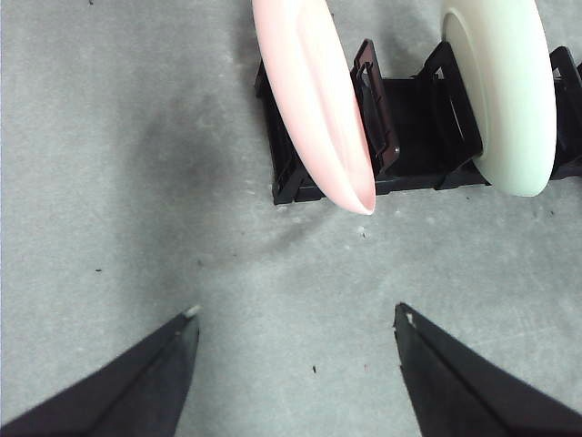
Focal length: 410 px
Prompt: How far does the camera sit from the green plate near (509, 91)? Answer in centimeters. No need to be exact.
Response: roughly 26 centimeters

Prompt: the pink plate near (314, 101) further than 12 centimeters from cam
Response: yes

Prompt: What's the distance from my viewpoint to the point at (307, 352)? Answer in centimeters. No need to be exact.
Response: roughly 33 centimeters

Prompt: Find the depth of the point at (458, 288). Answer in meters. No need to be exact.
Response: roughly 0.38 meters

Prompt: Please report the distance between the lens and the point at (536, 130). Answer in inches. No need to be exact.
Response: roughly 11 inches

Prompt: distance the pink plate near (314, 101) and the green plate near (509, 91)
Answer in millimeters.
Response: roughly 135 millimeters

